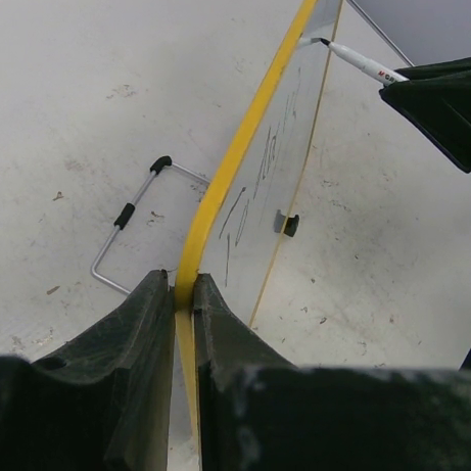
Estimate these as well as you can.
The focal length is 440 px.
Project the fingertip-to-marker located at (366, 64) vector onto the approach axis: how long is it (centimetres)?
20.4
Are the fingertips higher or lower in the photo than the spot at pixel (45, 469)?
higher
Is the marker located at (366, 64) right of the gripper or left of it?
right
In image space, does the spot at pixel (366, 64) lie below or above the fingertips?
above
